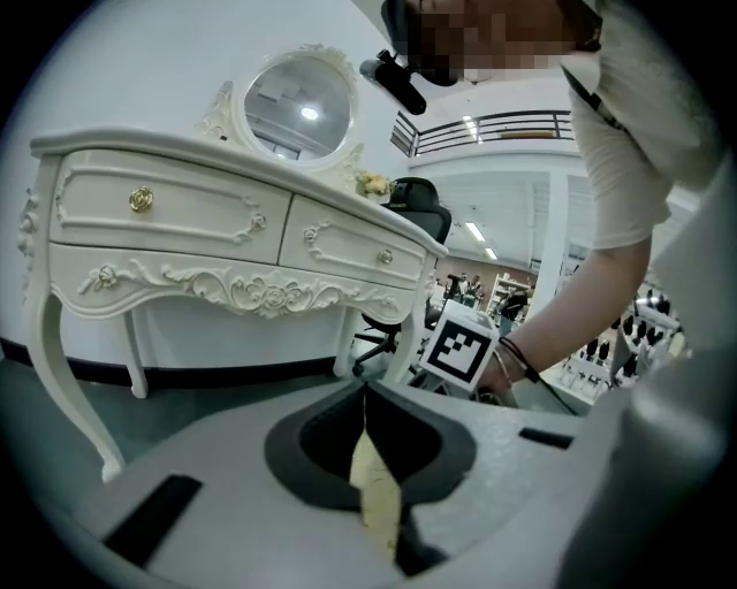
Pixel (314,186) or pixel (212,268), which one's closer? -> pixel (212,268)
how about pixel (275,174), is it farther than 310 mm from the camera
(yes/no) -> No.
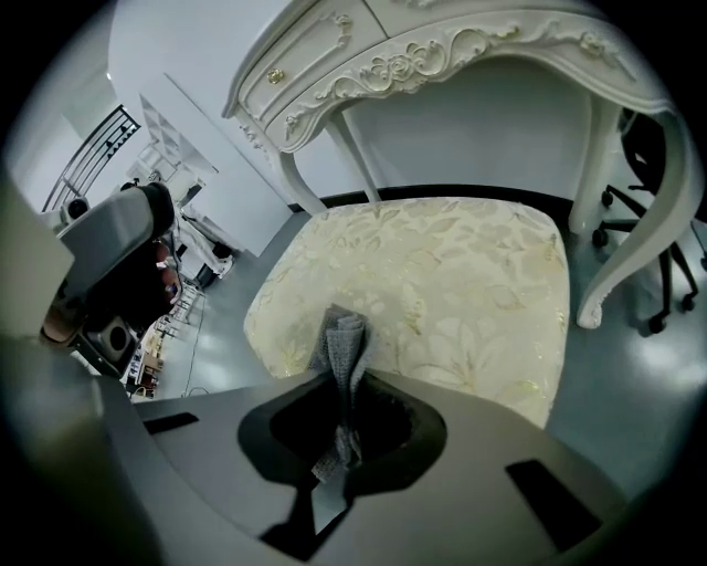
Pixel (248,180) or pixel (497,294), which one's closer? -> pixel (497,294)
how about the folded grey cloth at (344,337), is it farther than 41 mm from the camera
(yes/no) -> Yes.
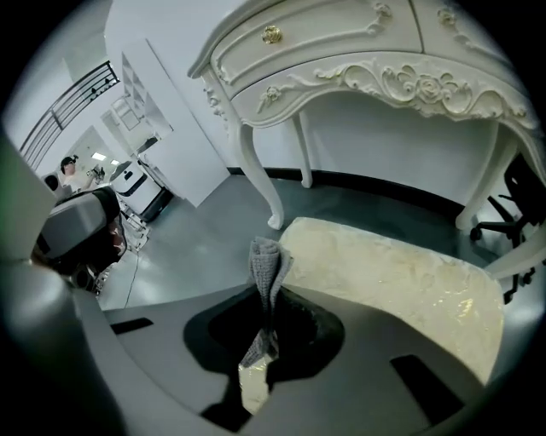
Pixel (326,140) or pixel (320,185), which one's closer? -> pixel (326,140)
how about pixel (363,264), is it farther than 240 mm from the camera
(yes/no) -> No.
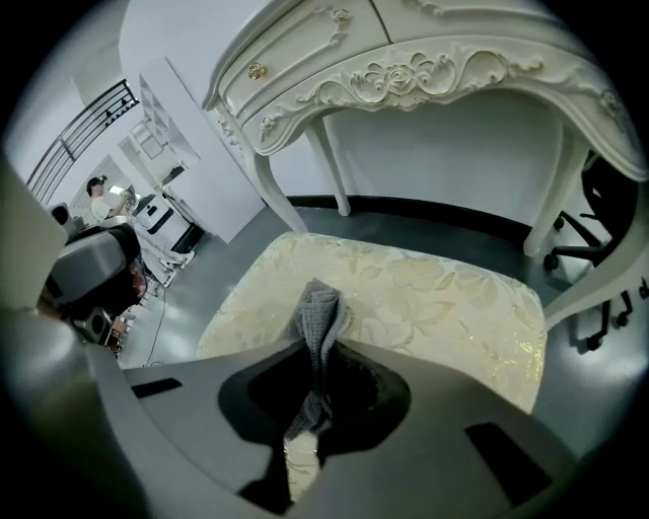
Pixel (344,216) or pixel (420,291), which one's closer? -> pixel (420,291)
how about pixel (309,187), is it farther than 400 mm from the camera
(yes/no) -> Yes.
